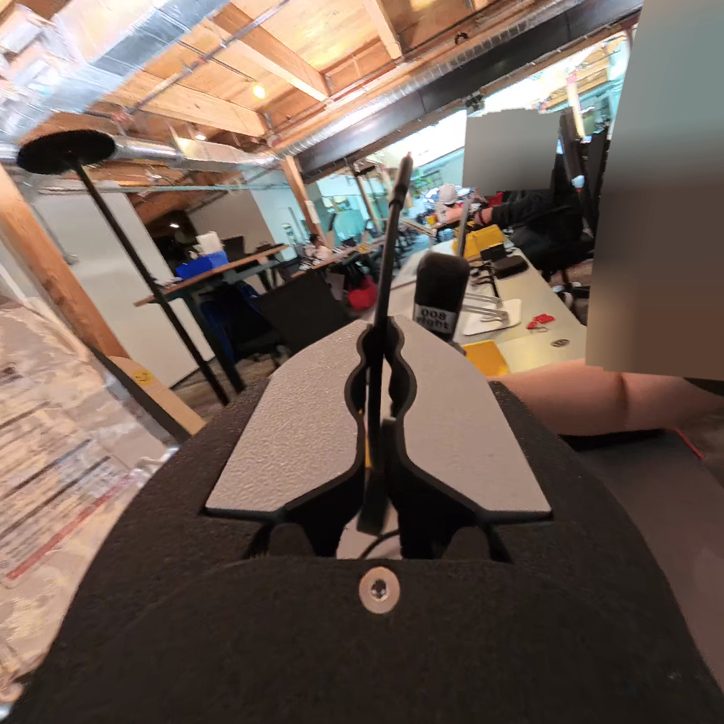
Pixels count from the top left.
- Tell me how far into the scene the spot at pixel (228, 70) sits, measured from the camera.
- 14.2 feet
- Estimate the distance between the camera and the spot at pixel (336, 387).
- 0.3 feet
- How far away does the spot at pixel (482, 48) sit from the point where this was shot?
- 15.0 feet
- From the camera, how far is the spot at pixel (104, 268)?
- 16.0 feet
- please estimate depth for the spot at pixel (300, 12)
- 12.4 feet
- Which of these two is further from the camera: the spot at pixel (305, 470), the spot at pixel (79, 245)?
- the spot at pixel (79, 245)
